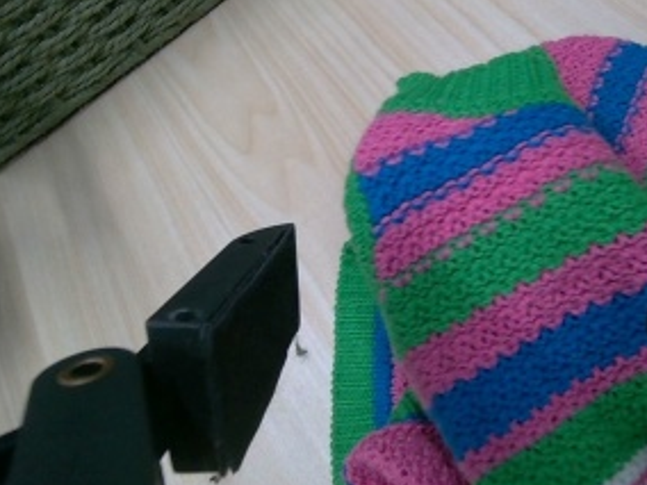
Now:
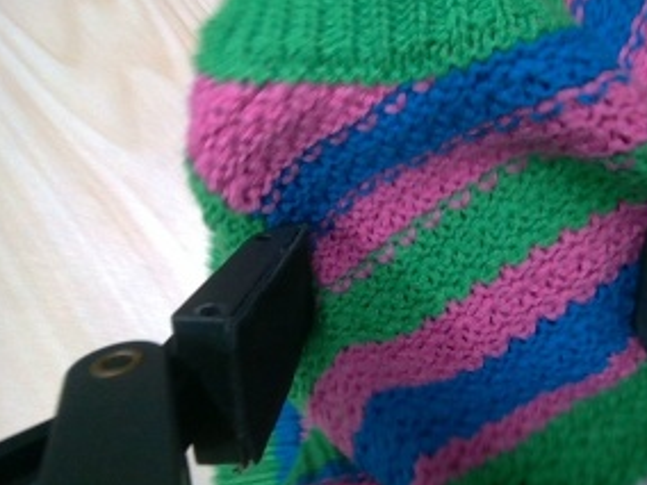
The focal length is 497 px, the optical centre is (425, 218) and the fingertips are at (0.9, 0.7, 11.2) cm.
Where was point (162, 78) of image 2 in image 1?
[307, 165]
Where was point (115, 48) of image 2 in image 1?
[276, 145]
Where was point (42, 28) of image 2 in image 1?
[231, 132]
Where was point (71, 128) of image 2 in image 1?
[245, 198]
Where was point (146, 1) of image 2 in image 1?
[299, 114]
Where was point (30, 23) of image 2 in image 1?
[223, 128]
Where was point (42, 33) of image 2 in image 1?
[231, 135]
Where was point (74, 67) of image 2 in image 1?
[249, 157]
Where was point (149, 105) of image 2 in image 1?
[297, 182]
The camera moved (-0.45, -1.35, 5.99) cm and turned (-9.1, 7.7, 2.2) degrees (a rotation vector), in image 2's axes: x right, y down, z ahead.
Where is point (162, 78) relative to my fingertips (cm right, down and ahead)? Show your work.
Match in image 1: (307, 165)
Lens distortion: small
With the camera's turn undone = (307, 165) rotated by (9.1, -7.7, -2.2) degrees = (225, 85)
Shift in x = 225 - 162 = 63 px
Pixels from centre = 225 - 425 = -200 px
Depth = (focal length · move right - pixels from centre · move ahead) / shift = (497 · (-0.45) - (-200) · 5.99) / 63 = (-223.65 - (-1198)) / 63 = 974.35 / 63 = 15.5 cm
Right of the camera = (x - centre x) · depth / focal length = (162 - 425) · 15.5 / 497 = -8.2 cm
Down from the camera = (y - centre y) · depth / focal length = (78 - 218) · 15.5 / 497 = -4.4 cm
Offset = (right, down, depth) - fingertips = (-8.2, -4.4, 15.5) - (0.9, 0.7, 11.2) = (-9.1, -5.1, 4.3) cm
If I closed now, would that point be between the fingertips? no
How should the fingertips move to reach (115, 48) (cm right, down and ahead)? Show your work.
Match in image 1: (276, 145)
Lens distortion: small
With the camera's turn undone = (276, 145) rotated by (9.1, -7.7, -2.2) degrees = (188, 63)
Shift in x = 188 - 115 = 73 px
Pixels from centre = 188 - 425 = -237 px
Depth = (focal length · move right - pixels from centre · move ahead) / shift = (497 · (-0.45) - (-237) · 5.99) / 73 = (-223.65 - (-1419.63)) / 73 = 1195.98 / 73 = 16.4 cm
Right of the camera = (x - centre x) · depth / focal length = (115 - 425) · 16.4 / 497 = -10.2 cm
Down from the camera = (y - centre y) · depth / focal length = (48 - 218) · 16.4 / 497 = -5.6 cm
Offset = (right, down, depth) - fingertips = (-10.2, -5.6, 16.4) - (0.9, 0.7, 11.2) = (-11.1, -6.3, 5.2) cm
If I closed now, would that point be between the fingertips? no
